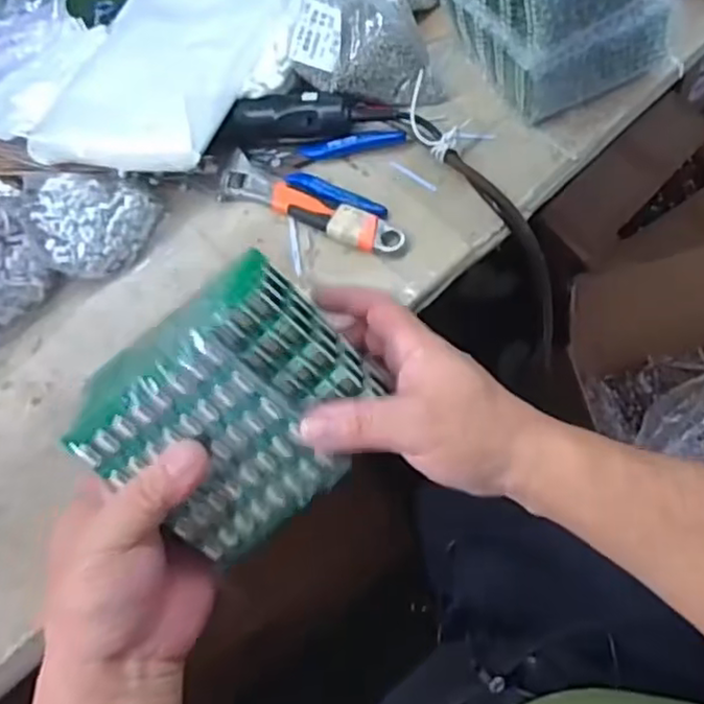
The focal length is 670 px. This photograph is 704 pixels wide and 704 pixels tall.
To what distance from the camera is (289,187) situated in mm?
550

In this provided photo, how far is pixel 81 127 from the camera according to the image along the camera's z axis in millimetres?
531

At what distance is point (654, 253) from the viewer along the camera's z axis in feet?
3.416

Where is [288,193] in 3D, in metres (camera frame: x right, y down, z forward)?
(-0.048, -0.129, 0.546)

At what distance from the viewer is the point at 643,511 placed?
34.0cm

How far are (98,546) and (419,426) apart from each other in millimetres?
159

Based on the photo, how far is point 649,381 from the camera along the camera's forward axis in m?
1.112

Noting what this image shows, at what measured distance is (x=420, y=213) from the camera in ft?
1.749

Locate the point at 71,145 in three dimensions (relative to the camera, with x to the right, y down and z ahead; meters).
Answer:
(-0.201, -0.155, 0.526)

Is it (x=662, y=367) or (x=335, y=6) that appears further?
(x=662, y=367)

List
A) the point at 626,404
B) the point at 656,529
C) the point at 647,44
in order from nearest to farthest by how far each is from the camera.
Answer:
the point at 656,529 → the point at 647,44 → the point at 626,404

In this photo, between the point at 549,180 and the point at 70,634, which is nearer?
the point at 70,634

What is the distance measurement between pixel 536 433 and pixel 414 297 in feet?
0.572

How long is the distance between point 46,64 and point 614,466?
1.980ft

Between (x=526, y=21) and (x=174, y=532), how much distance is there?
0.401 m

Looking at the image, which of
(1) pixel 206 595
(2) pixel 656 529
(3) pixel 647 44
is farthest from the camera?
(3) pixel 647 44

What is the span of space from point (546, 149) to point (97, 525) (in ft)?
1.346

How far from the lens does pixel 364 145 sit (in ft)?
1.836

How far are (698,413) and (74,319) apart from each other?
3.054 feet

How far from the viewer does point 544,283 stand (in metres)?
0.577

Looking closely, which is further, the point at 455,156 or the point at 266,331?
the point at 455,156

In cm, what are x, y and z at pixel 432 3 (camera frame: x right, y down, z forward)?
(7.6, -33.4, 60.0)

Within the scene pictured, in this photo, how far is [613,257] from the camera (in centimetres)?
104.1
